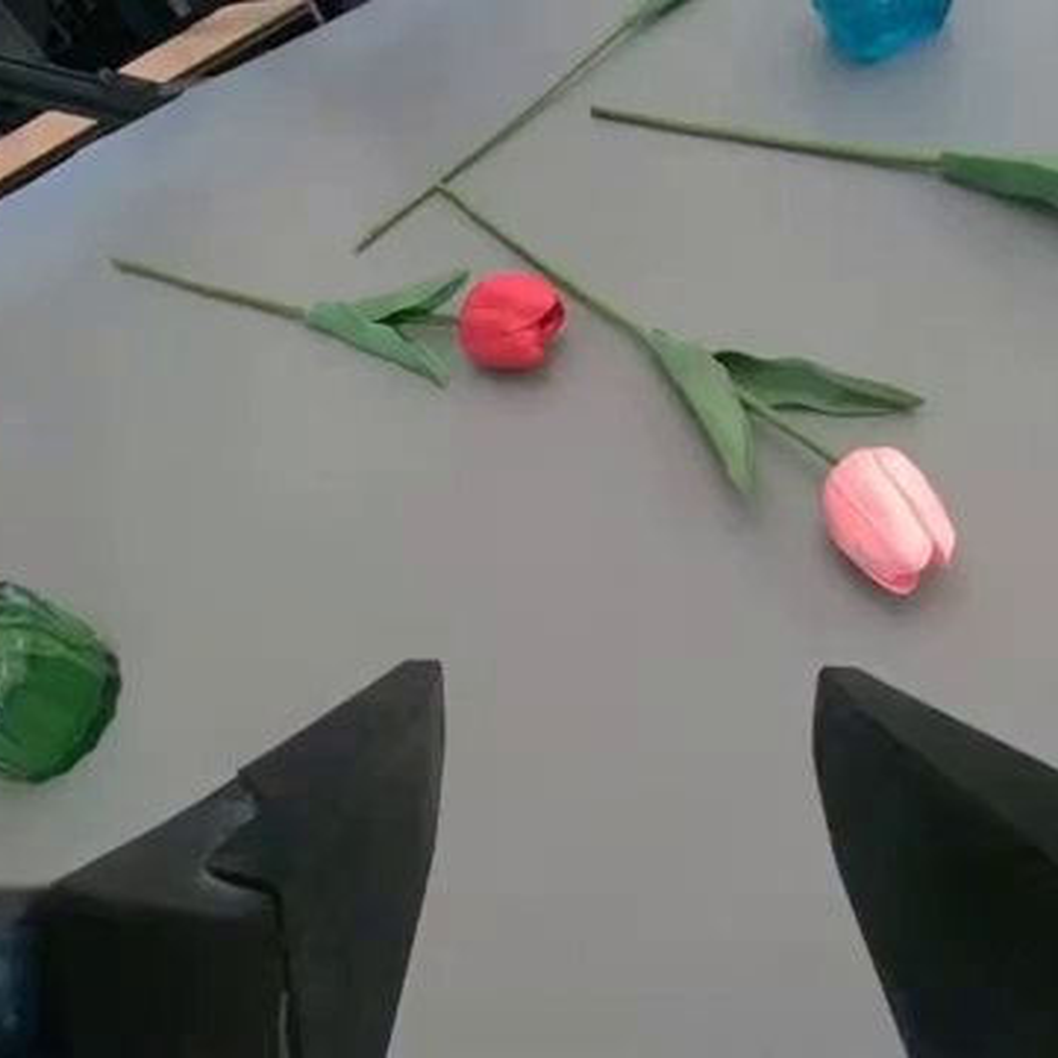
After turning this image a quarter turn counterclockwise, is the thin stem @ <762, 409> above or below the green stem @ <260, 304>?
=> above
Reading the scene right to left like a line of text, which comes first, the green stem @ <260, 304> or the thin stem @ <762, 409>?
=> the thin stem
